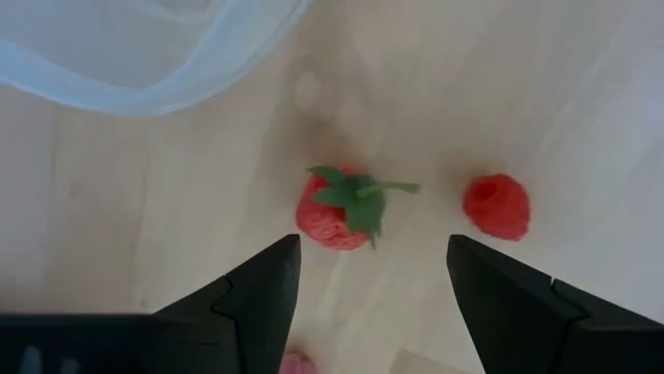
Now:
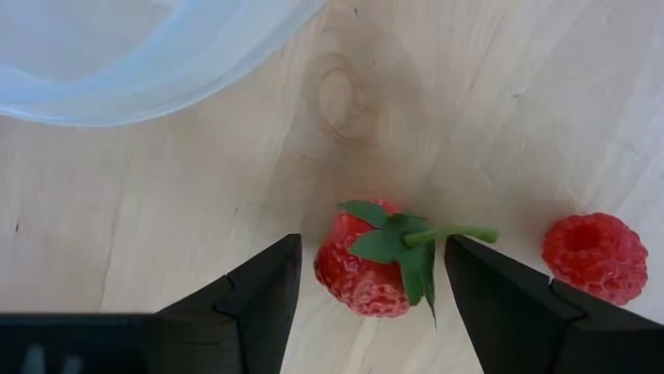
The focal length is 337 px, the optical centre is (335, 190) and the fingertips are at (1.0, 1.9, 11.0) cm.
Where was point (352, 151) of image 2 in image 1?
[321, 129]
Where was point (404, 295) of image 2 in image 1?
[354, 231]
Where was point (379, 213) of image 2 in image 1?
[339, 173]
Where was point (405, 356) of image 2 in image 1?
[364, 283]
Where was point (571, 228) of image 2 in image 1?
[479, 185]
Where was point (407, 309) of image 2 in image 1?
[360, 242]
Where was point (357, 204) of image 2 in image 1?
[323, 169]
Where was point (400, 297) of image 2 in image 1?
[352, 233]
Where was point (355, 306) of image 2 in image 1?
[321, 239]
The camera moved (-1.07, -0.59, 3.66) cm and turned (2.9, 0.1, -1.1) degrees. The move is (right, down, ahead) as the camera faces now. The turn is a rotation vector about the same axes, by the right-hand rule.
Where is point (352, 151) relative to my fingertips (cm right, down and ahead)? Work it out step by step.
Same point in image 1: (321, 129)
Lens distortion: small
Without the rotation = (321, 129) rotated by (-2.9, -0.1, 1.1) degrees = (322, 146)
Parallax in x = 322 - 352 = -30 px
Pixels from centre = 322 - 335 = -13 px
Depth = (focal length * move right - pixels from centre * move ahead) / parallax = (337 * (-1.07) - (-13) * 3.66) / (-30) = (-360.59 - (-47.58)) / (-30) = -313.01 / (-30) = 10.4 cm
Right of the camera = (x - centre x) * depth / focal length = (352 - 335) * 10.4 / 337 = 0.5 cm
Down from the camera = (y - centre y) * depth / focal length = (151 - 190) * 10.4 / 337 = -1.2 cm
From the fingertips = (right, down, depth) - fingertips = (0.5, -1.2, 10.4) - (1.0, 1.9, 11.0) = (-0.5, -3.1, -0.6) cm
Would the fingertips close on that exact spot? no
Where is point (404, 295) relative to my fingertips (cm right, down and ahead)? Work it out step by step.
Same point in image 1: (354, 231)
Lens distortion: small
Without the rotation = (354, 231) rotated by (-2.9, -0.1, 1.1) degrees = (353, 249)
Parallax in x = 353 - 404 = -51 px
Pixels from centre = 353 - 335 = 18 px
Depth = (focal length * move right - pixels from centre * move ahead) / parallax = (337 * (-1.07) - 18 * 3.66) / (-51) = (-360.59 - 65.88) / (-51) = -426.47 / (-51) = 8.4 cm
Right of the camera = (x - centre x) * depth / focal length = (404 - 335) * 8.4 / 337 = 1.7 cm
Down from the camera = (y - centre y) * depth / focal length = (295 - 190) * 8.4 / 337 = 2.6 cm
From the fingertips = (right, down, depth) - fingertips = (1.7, 2.6, 8.4) - (1.0, 1.9, 11.0) = (0.7, 0.7, -2.6) cm
Would the fingertips close on that exact spot? maybe
